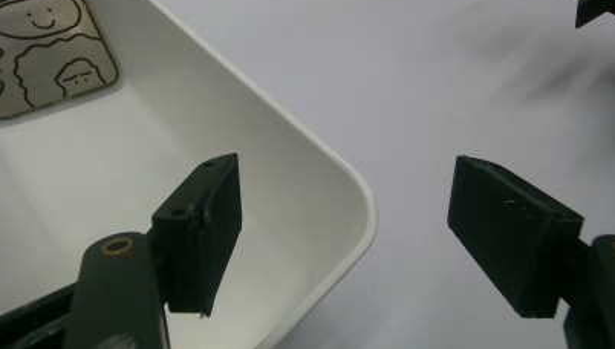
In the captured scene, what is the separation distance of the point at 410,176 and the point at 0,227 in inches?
9.76

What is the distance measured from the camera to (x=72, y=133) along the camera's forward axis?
214 mm

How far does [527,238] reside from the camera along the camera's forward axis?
72 mm

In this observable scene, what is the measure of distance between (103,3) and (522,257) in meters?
0.24

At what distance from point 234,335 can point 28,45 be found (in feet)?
0.68

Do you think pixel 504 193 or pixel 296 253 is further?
pixel 296 253

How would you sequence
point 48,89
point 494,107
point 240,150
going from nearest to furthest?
point 240,150 → point 48,89 → point 494,107

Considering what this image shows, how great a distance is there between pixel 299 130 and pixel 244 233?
0.10m

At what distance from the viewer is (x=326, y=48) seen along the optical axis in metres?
0.31

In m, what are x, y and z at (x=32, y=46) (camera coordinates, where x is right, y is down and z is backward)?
(-0.166, -0.077, -0.201)

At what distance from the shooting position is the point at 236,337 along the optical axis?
168mm

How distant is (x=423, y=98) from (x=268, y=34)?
0.505 feet

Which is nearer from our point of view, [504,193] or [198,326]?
[504,193]

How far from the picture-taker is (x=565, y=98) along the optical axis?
32.6 centimetres

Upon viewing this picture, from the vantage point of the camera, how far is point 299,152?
0.418 feet

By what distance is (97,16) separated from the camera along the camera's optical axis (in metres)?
0.21

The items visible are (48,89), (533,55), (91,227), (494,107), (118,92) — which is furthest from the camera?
(533,55)

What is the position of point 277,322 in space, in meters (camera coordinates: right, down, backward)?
(-0.015, 0.077, -0.173)

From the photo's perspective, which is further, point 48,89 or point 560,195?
point 560,195

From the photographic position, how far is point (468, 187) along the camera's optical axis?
0.09 m

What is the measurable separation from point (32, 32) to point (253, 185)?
16.4 centimetres

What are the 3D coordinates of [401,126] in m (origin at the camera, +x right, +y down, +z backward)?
(0.077, -0.039, -0.270)

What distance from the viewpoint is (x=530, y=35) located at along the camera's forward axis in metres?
0.38
